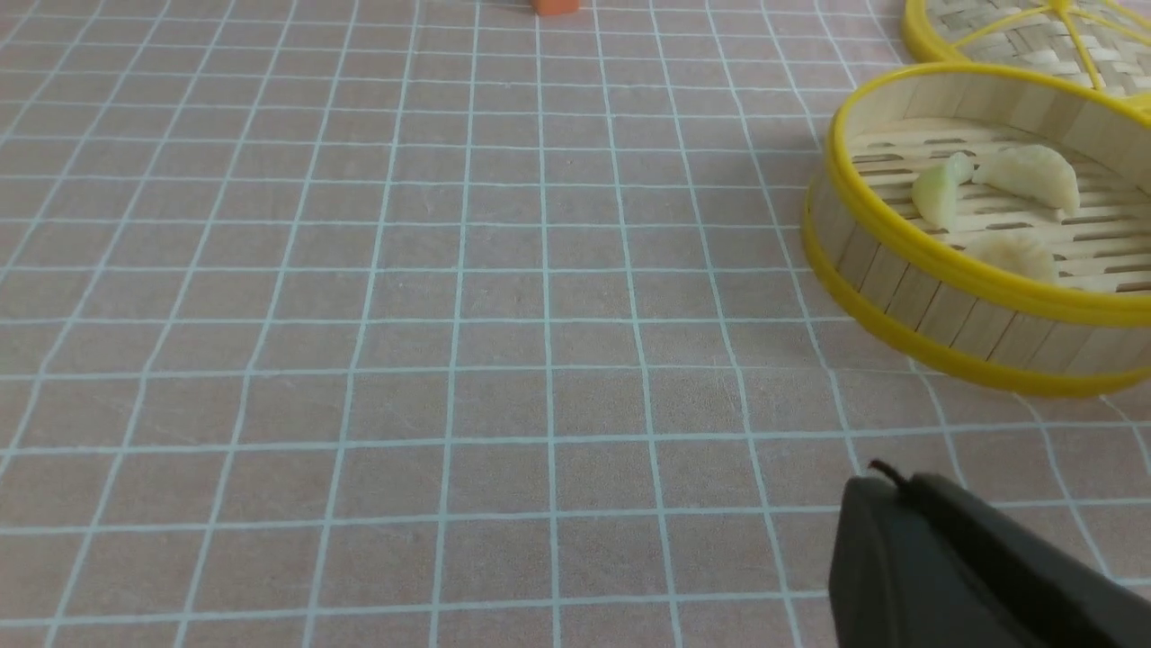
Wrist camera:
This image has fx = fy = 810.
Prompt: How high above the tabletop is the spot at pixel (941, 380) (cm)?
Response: around 0.0 centimeters

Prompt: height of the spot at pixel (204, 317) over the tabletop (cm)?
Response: around 0.0 centimeters

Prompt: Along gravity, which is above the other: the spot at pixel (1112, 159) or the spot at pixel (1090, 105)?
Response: the spot at pixel (1090, 105)

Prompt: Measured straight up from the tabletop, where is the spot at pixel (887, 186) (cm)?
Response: around 2.8 centimeters

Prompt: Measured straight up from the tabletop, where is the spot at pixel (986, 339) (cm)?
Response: around 3.0 centimeters

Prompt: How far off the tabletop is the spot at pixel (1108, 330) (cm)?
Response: around 4.8 centimeters

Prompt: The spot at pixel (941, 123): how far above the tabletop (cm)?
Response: around 2.9 centimeters

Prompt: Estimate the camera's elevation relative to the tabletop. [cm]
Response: around 31.5 centimeters

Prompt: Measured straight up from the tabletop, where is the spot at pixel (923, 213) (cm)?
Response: around 3.0 centimeters

